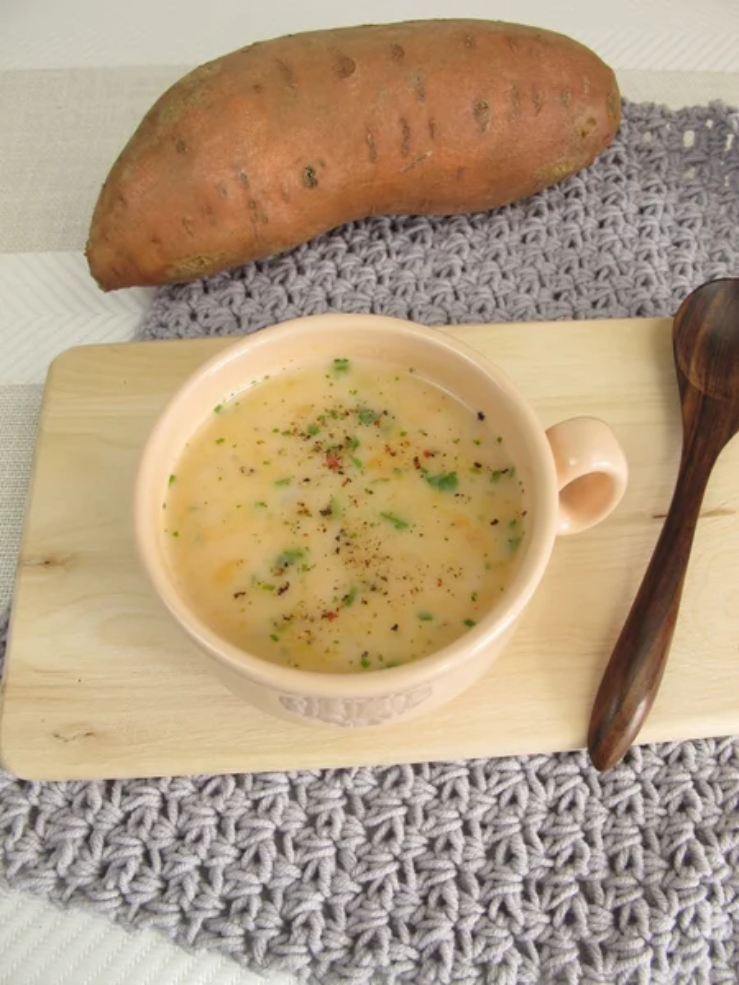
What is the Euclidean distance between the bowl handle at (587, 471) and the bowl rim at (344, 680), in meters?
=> 0.095 m
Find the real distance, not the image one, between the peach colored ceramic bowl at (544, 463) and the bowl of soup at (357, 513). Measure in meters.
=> 0.057 m
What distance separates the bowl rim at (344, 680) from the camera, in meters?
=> 0.428 m
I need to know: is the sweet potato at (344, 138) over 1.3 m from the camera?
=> no
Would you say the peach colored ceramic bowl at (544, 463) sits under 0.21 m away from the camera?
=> no
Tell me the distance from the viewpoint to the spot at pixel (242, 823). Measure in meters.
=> 0.491 m
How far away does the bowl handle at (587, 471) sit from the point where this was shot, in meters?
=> 0.466 m
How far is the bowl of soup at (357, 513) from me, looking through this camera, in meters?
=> 0.478 m
